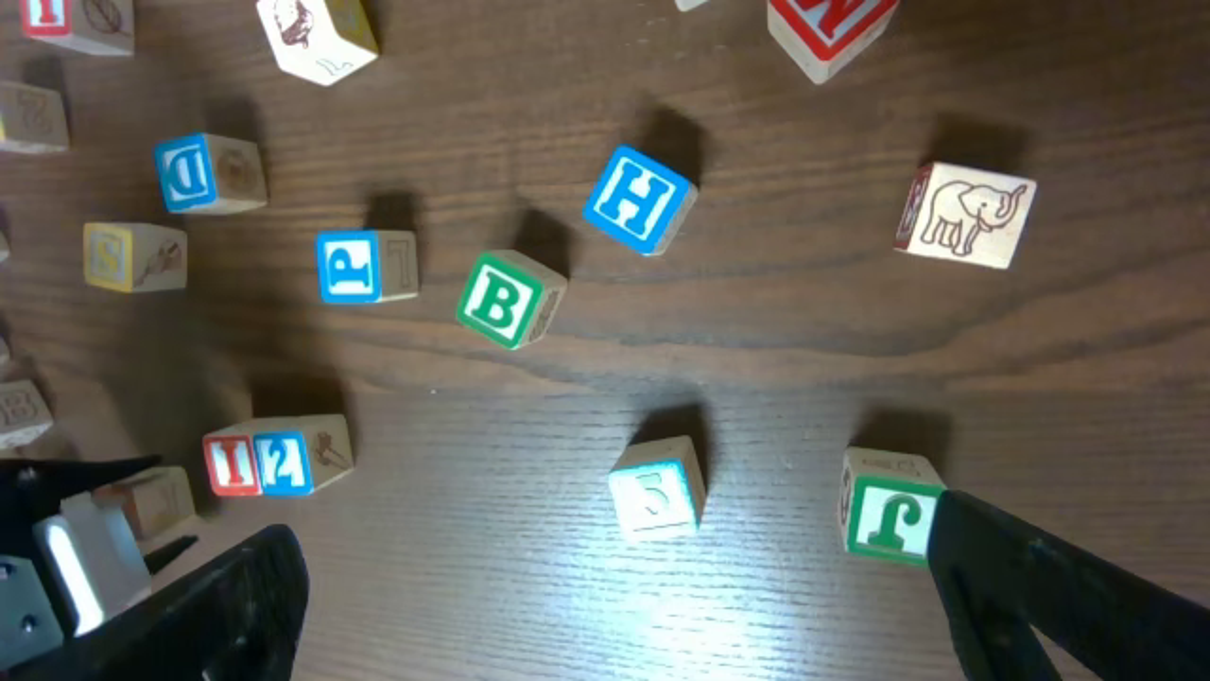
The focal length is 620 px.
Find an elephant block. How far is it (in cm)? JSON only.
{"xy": [968, 214], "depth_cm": 19.2}
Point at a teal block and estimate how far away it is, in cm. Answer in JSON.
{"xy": [658, 494], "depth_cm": 23.4}
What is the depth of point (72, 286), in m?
0.341
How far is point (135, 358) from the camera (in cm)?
33.6
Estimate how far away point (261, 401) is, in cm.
31.7
